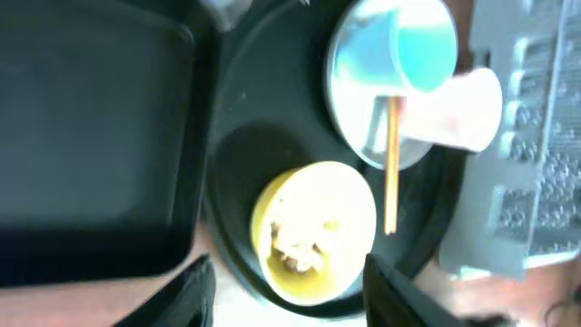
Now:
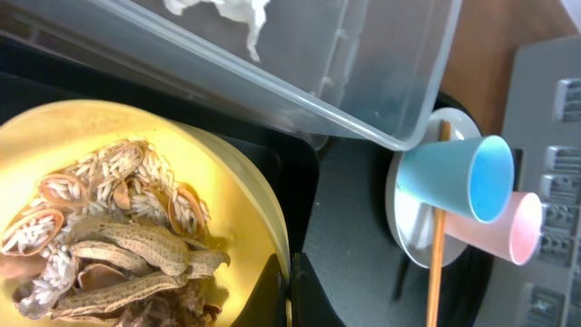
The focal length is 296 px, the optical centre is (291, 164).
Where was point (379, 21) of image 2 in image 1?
out of view
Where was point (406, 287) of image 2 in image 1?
hidden
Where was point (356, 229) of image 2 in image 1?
[296, 127]
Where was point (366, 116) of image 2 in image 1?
out of view
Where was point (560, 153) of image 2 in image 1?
[528, 46]
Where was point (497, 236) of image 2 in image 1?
[448, 121]
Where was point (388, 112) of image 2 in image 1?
out of view
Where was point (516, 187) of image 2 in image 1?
hidden
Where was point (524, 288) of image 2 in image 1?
[494, 193]
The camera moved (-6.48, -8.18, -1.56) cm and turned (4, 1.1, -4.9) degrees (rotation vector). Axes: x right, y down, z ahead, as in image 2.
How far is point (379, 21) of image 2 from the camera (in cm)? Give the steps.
Match in image 1: out of view, so can't triangulate
Estimated depth: about 24.5 cm
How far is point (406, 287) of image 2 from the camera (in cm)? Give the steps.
Match in image 1: hidden, so can't triangulate
Estimated depth: about 35.4 cm
